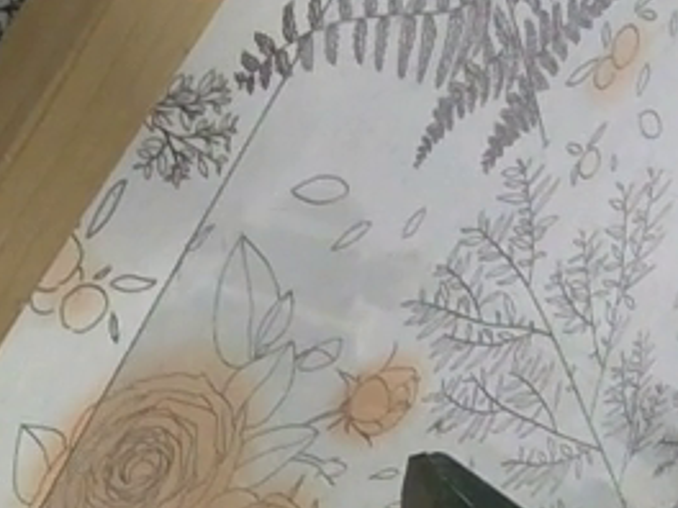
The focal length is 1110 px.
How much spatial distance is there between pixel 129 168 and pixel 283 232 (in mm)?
35

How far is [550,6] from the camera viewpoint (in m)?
0.206

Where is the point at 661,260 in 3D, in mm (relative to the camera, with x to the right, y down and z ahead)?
(76, 2, 273)

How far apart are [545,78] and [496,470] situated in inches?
3.91

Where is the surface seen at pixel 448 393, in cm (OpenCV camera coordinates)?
(2.3, 3.0, 23.9)

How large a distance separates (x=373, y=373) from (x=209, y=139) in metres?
0.071

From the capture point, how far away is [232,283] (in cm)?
18.2

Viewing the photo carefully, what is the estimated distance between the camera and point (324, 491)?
8.86 inches

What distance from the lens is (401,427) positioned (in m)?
0.233

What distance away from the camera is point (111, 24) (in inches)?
5.41

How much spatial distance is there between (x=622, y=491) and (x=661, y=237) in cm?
8.8

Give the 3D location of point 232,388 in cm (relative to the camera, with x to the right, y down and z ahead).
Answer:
(-1.9, 2.4, 19.3)

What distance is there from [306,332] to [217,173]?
42 millimetres

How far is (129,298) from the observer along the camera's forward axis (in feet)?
0.555

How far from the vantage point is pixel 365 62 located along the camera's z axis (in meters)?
0.181

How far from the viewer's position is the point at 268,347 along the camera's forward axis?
195 millimetres

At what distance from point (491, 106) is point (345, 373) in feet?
0.185

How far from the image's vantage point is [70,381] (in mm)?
168
